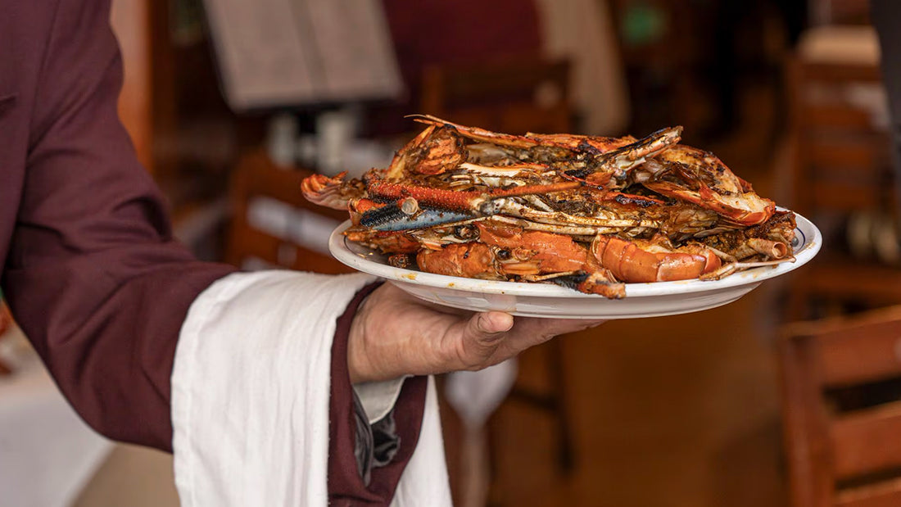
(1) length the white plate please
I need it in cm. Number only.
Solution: 28.8
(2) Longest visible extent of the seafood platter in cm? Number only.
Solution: 32.7
